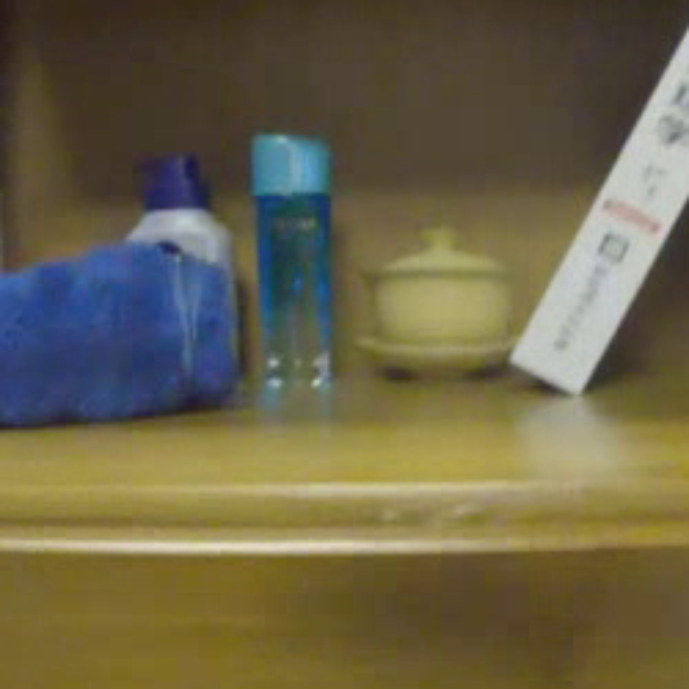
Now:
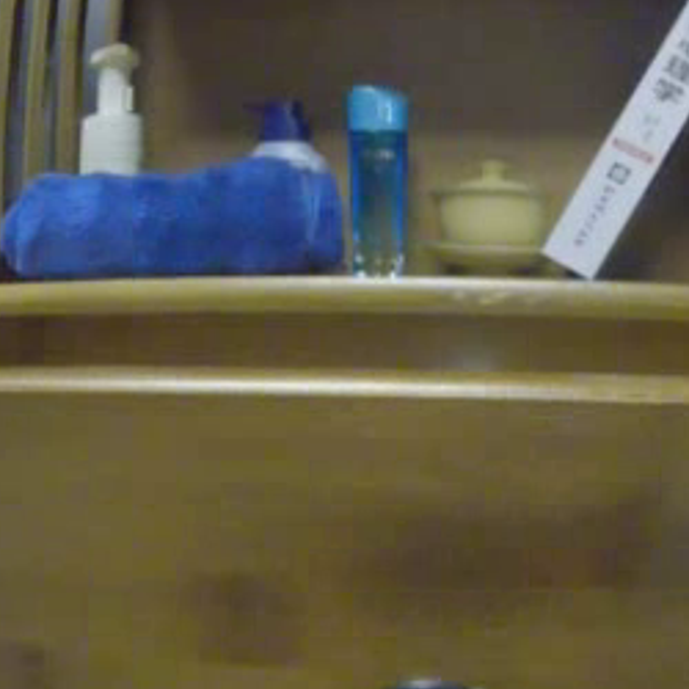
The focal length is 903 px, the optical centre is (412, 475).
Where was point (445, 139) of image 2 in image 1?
[382, 200]
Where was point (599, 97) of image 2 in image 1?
[584, 141]
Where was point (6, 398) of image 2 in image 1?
moved
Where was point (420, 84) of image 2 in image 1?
[350, 130]
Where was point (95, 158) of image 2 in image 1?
out of view
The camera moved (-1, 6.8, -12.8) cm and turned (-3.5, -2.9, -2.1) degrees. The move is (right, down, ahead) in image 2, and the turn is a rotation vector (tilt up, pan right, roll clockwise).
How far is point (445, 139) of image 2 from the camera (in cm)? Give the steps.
In image 1: (382, 200)
Lens distortion: too large to triangulate
Depth ≈ 62.4 cm
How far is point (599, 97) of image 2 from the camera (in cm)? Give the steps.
In image 1: (584, 141)
Lens distortion: too large to triangulate
Depth ≈ 61.2 cm
